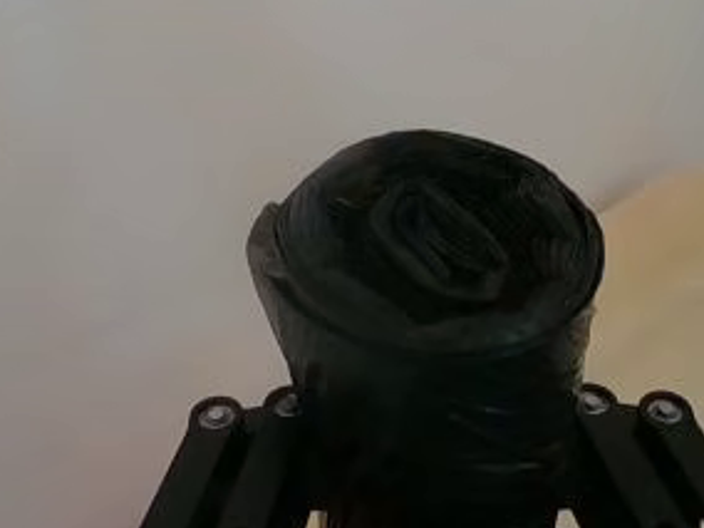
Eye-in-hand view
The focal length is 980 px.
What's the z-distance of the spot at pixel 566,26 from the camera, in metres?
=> Around 0.517 metres.
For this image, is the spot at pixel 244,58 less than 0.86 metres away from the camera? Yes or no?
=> Yes
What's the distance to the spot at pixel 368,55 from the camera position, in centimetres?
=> 42.2 centimetres or so.
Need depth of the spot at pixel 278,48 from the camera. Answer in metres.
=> I'd say 0.382 metres.
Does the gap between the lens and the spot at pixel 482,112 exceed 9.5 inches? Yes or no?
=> Yes
